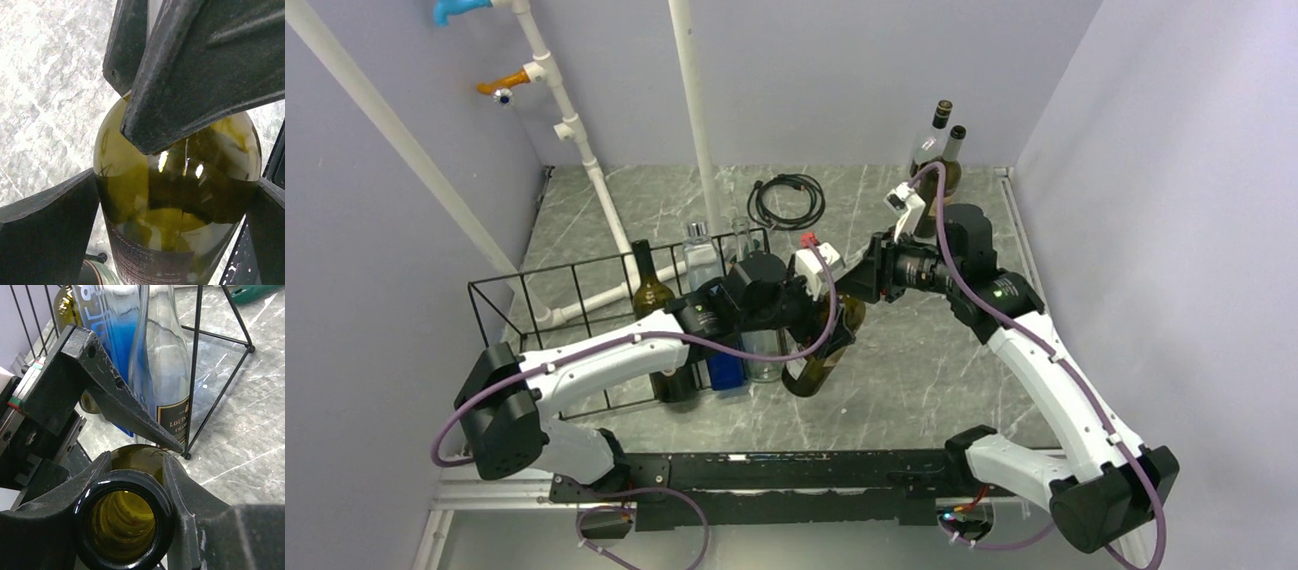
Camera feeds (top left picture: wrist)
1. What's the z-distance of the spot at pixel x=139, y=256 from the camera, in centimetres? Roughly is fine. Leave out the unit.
11
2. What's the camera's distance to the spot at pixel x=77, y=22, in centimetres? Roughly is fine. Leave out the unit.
40
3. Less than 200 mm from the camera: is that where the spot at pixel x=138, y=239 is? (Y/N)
Y
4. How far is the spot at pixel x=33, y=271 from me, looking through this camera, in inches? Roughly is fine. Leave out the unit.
3
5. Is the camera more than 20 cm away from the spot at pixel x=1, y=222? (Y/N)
N
